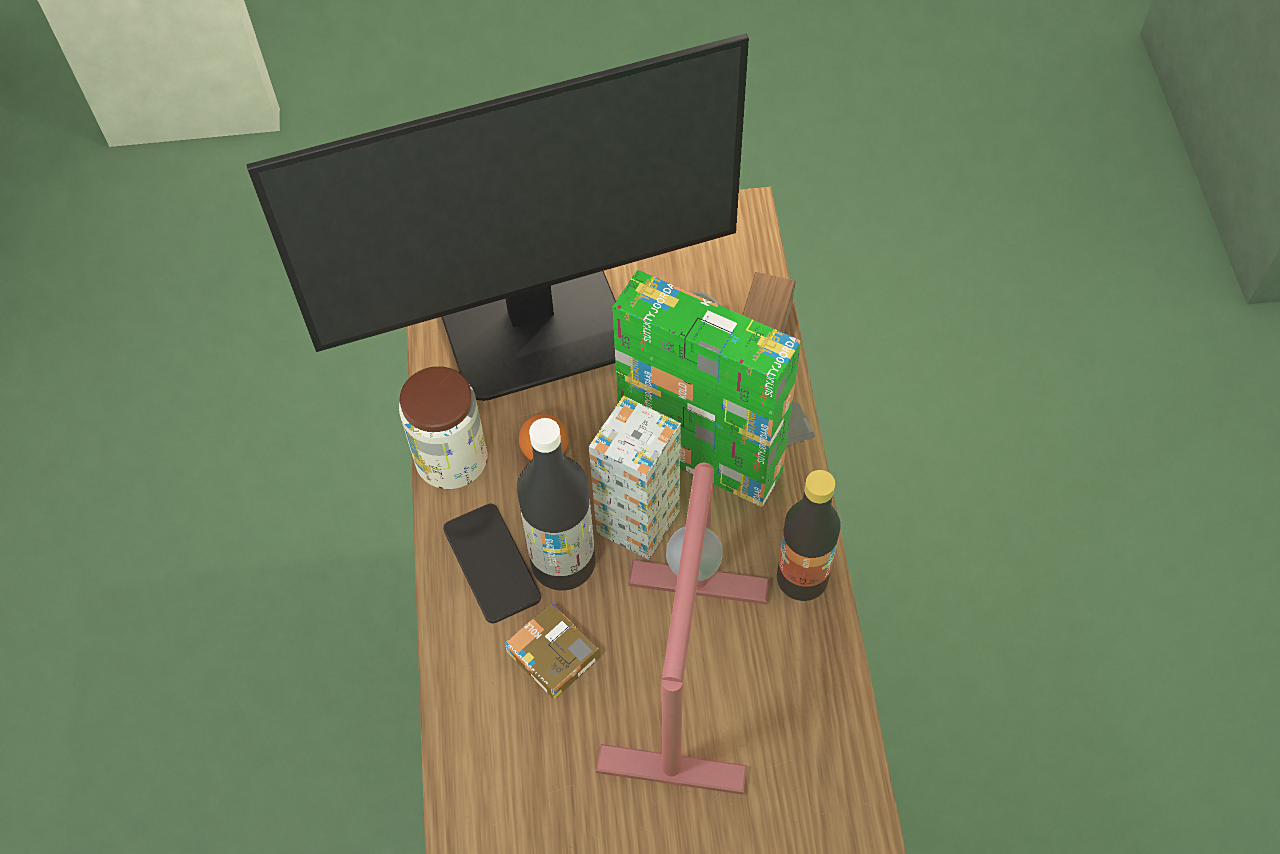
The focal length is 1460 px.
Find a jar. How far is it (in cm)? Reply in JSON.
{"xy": [443, 427], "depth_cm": 163.5}
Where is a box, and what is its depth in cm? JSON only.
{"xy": [709, 381], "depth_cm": 156.5}
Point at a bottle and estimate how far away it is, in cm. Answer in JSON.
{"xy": [809, 540], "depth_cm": 155.0}
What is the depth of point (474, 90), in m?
3.010
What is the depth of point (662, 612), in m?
1.672
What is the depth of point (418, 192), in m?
1.579
